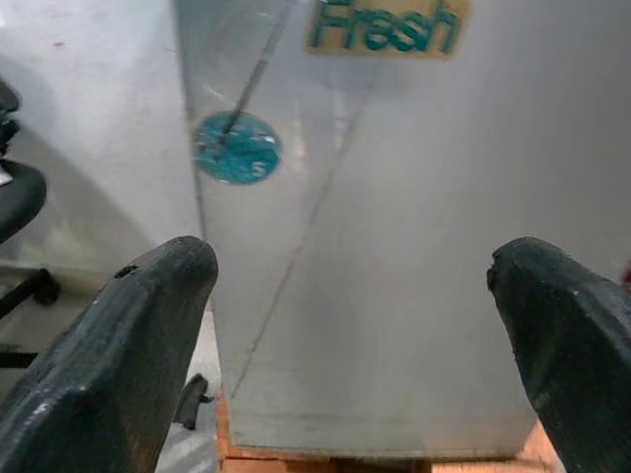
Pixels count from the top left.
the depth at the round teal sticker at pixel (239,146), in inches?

It's about 14.5 inches away.

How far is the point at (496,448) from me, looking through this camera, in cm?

It's roughly 64.7 centimetres from the lens.

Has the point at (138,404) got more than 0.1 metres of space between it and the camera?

no

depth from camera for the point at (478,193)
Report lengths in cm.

38.6 centimetres, roughly.

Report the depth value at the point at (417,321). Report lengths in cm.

48.0 centimetres.

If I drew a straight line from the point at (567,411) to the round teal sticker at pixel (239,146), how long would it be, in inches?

About 12.9 inches apart.

